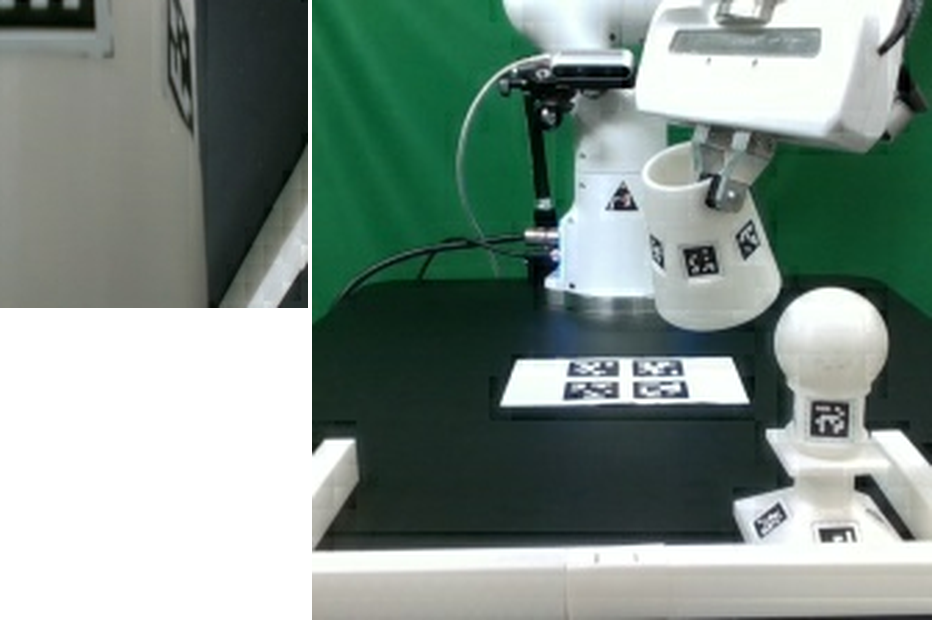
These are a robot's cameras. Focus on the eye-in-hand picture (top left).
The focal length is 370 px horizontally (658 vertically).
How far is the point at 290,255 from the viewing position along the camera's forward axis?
11.16 inches

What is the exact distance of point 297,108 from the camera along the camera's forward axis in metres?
0.275

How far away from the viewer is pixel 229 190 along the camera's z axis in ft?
1.006

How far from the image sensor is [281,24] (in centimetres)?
25.5

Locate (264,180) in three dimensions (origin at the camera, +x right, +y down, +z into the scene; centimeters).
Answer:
(9.2, 1.2, 30.0)

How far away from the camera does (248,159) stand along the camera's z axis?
0.968ft

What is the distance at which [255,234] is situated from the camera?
1.049ft

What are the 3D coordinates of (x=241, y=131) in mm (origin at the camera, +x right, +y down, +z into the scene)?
(69, -10, 287)

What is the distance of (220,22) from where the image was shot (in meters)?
0.258

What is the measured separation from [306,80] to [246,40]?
0.049m

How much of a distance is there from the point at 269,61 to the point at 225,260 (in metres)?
0.116

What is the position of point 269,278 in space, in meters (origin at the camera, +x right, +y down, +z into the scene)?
(0.093, 0.057, 0.293)

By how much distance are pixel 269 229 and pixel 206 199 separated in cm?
5.4

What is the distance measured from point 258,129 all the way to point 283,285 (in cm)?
7.5

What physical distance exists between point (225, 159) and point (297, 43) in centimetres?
7.6

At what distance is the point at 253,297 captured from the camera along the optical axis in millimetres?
302

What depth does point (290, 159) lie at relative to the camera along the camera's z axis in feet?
0.955

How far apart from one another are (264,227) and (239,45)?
98 millimetres
